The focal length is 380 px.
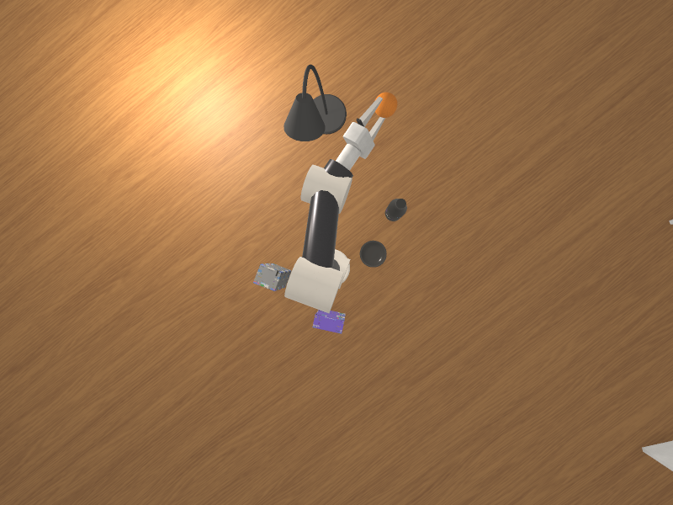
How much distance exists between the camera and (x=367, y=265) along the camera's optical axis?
53.34 inches

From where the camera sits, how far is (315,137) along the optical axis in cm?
100.1

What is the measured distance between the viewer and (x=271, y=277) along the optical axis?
120.2 centimetres

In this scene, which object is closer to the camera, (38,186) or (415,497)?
(415,497)

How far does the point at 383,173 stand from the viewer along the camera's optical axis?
138.4 cm

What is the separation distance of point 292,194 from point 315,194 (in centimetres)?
43.0

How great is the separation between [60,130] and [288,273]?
1.02m

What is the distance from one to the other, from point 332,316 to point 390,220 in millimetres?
399

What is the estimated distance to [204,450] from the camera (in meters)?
1.39

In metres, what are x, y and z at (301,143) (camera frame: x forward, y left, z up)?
(1.400, 0.127, 0.397)

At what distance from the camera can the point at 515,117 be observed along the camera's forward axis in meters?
1.37

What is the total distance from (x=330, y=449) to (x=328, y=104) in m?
1.23

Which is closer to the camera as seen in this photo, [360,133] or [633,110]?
[360,133]

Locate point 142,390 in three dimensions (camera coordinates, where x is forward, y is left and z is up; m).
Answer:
(1.408, 0.710, -0.507)

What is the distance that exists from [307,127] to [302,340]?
75.6cm

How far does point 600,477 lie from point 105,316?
6.060 ft

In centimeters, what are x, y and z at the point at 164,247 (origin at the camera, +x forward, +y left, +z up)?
(141.6, 63.4, 2.0)

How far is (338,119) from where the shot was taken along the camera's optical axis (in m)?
1.38

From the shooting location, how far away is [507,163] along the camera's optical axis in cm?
136.5

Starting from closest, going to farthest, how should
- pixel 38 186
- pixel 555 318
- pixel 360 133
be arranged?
pixel 360 133 → pixel 555 318 → pixel 38 186

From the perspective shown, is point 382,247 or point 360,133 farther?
point 382,247

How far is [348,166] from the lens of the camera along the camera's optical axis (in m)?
1.02

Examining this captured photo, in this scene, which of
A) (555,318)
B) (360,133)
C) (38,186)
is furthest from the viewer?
(38,186)
